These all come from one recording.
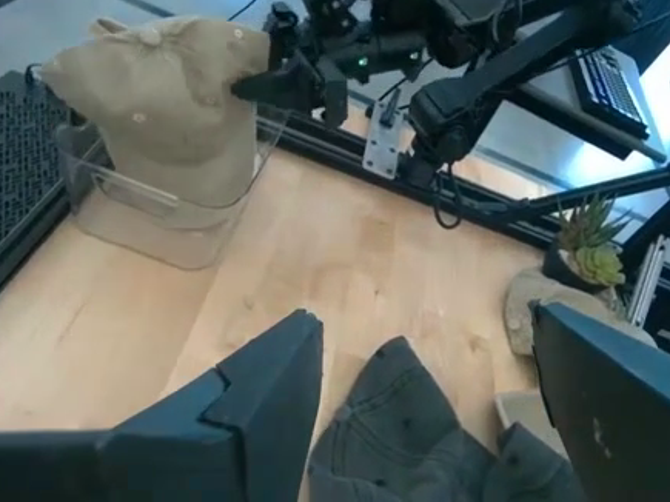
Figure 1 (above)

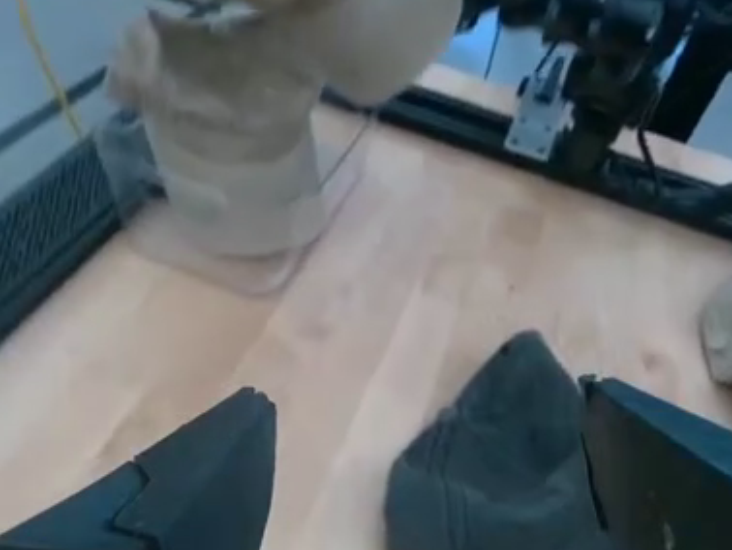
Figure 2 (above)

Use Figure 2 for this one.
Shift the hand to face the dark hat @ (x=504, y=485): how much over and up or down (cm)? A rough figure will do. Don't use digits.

right eight centimetres / down twenty-one centimetres

